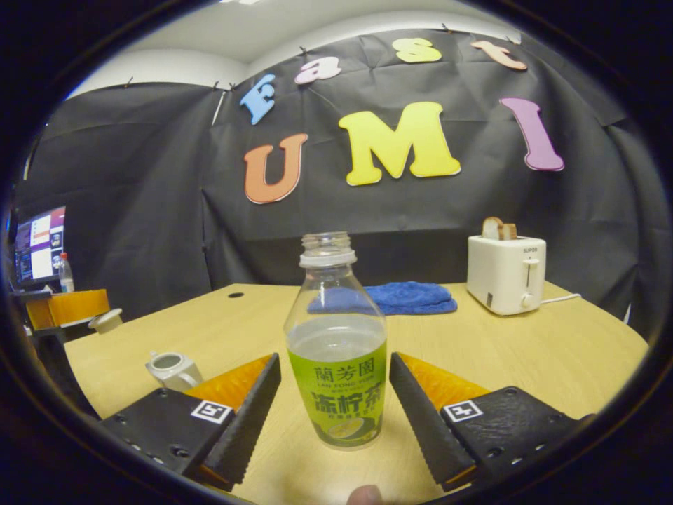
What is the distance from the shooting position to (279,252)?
2.663 ft

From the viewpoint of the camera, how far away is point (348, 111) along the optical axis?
0.672m

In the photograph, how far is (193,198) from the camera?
88.0cm

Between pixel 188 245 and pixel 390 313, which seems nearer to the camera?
pixel 390 313

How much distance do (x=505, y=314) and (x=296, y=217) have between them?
70.0 centimetres

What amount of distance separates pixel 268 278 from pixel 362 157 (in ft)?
2.045

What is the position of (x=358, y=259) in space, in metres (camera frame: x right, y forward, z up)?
(0.071, 0.715, -0.024)

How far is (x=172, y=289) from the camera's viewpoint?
817mm

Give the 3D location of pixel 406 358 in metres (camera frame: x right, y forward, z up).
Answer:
(0.047, 0.129, -0.080)

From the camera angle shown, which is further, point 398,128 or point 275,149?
point 275,149

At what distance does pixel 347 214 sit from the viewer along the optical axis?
0.698m

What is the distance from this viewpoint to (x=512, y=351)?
230 mm

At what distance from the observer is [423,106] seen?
0.557 metres

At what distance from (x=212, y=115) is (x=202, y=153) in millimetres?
284

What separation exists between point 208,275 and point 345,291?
1024 mm

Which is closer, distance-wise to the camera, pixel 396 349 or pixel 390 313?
pixel 396 349

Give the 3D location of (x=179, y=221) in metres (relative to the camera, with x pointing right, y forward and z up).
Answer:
(-0.716, 0.837, 0.163)

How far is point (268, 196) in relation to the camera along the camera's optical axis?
0.816m

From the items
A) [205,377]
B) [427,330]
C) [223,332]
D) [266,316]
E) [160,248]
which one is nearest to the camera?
[205,377]

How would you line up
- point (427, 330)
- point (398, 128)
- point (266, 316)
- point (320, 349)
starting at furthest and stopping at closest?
point (398, 128), point (266, 316), point (427, 330), point (320, 349)

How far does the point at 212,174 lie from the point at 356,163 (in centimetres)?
68.5

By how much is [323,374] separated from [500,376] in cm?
25.1

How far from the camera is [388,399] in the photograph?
8.12 inches
